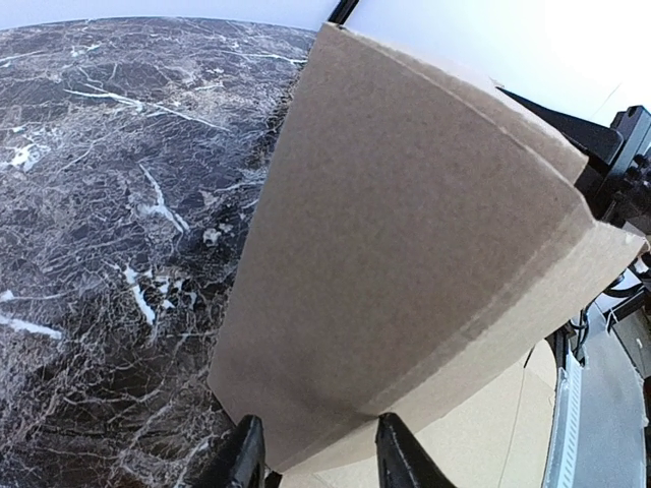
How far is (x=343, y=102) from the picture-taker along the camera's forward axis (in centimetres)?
7.4

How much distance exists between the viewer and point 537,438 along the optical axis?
283 mm

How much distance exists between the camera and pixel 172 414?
0.158 meters

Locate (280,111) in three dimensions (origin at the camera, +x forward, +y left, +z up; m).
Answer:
(0.391, 0.043, 0.159)

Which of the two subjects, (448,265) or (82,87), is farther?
(82,87)

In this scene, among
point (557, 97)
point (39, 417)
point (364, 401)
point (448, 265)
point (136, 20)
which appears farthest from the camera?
point (557, 97)

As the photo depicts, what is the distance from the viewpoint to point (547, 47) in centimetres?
53.4

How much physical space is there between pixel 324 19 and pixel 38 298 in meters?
0.850

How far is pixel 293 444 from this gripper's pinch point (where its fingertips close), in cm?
4.8

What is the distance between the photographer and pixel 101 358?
15.3 cm

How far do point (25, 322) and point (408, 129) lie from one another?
199 mm

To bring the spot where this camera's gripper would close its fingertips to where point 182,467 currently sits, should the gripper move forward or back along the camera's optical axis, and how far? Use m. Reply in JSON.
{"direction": "forward", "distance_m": 0.050}

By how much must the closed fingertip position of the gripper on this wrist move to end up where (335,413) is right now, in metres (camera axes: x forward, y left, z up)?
(0.010, -0.003, 0.001)

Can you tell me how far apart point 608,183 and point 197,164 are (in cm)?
28.8

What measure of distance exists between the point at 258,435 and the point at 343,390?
2.9 centimetres

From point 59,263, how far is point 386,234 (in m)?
0.191

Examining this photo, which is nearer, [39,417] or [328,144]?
[328,144]

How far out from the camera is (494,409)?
278 mm

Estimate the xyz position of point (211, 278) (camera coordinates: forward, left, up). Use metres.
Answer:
(0.219, 0.069, -0.021)

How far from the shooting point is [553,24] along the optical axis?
0.504 meters

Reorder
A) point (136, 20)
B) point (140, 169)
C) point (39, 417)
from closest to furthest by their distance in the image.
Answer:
point (39, 417) < point (140, 169) < point (136, 20)

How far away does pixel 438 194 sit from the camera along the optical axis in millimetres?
64

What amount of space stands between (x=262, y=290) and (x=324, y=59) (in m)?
0.074

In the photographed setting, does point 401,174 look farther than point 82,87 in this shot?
No

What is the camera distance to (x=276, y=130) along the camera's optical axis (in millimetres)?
360

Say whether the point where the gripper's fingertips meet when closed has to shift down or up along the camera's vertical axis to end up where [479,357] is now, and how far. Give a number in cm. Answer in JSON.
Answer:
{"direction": "up", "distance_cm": 2.5}

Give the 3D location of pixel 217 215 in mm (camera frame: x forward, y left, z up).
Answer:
(253, 74, 23)
